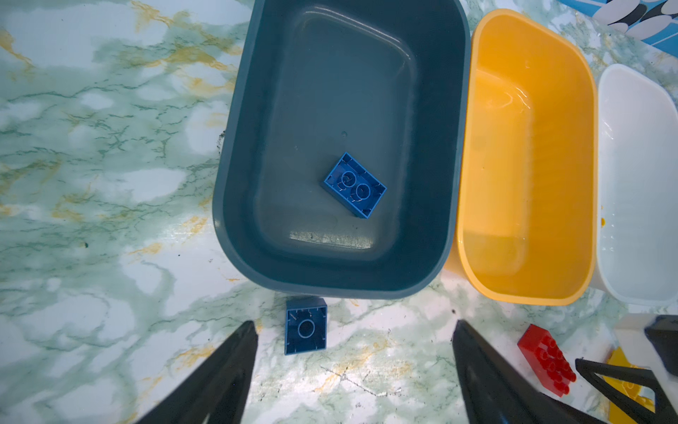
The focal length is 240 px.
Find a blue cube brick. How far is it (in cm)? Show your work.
Position in the image: (349, 183)
Endpoints: (333, 168), (376, 205)
Apparent size = √((376 − 333)² + (205 − 168)²) = 57 px
Real size ≈ 4.9 cm
Distance = focal length × real size ÷ apparent size = 240 × 4.9 ÷ 57 = 20.6 cm
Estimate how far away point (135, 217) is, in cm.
17.5
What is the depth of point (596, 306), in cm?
32.0
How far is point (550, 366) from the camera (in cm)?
25.9
